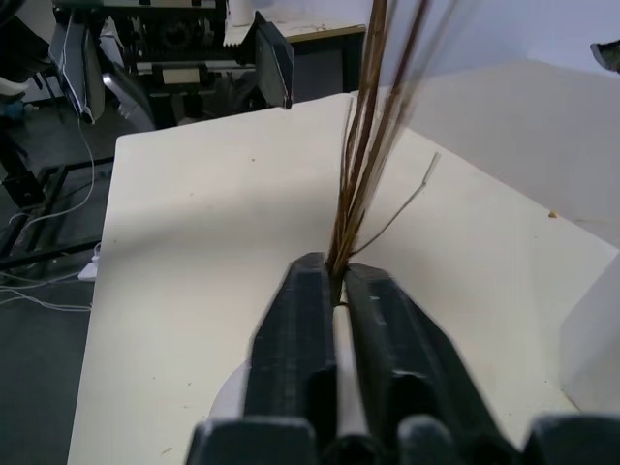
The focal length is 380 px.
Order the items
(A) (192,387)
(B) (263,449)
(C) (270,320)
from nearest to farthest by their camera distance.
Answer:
(B) (263,449) < (C) (270,320) < (A) (192,387)

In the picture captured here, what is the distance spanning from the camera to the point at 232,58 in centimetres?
20.6

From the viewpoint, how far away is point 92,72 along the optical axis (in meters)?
0.161

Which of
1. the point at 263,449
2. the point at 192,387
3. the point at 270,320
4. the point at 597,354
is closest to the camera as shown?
the point at 263,449

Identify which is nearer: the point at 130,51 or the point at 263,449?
the point at 263,449

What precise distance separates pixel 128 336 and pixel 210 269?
0.267ft

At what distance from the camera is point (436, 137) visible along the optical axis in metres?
0.506

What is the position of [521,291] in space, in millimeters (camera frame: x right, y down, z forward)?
(154, 43, 271)

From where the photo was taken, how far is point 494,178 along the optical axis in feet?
1.335

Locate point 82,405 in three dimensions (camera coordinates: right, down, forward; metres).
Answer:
(-0.132, 0.103, 0.224)

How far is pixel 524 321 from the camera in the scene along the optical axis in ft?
0.818

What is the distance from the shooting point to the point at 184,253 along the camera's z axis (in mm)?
341

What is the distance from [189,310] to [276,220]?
12.8 cm

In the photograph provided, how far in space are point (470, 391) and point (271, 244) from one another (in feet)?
0.938

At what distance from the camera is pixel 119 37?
7.32 inches

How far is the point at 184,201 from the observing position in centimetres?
41.8

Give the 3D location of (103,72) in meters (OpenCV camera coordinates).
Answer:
(-0.096, -0.075, 0.180)

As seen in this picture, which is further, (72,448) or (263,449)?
(72,448)

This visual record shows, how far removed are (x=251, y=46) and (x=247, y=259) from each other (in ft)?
0.574

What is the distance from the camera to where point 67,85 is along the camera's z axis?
147 millimetres

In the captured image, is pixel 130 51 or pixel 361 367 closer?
pixel 361 367

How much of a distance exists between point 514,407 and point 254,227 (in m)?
0.249

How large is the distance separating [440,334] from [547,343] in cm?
21.3
